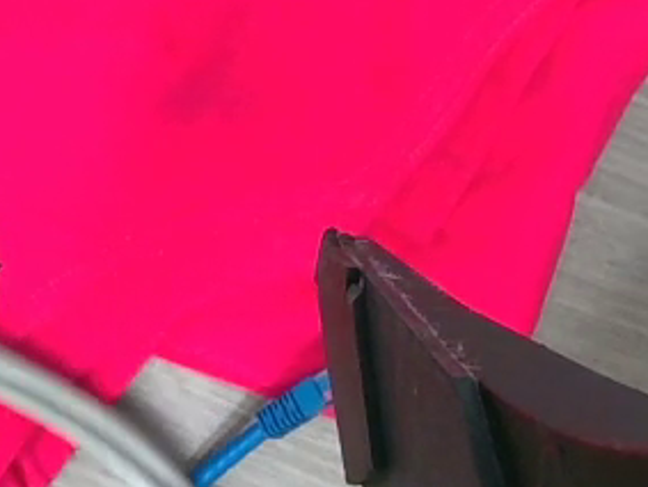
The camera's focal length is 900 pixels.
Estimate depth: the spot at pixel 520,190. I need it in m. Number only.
0.261

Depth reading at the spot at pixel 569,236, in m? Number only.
0.279

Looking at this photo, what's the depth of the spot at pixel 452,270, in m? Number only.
0.262

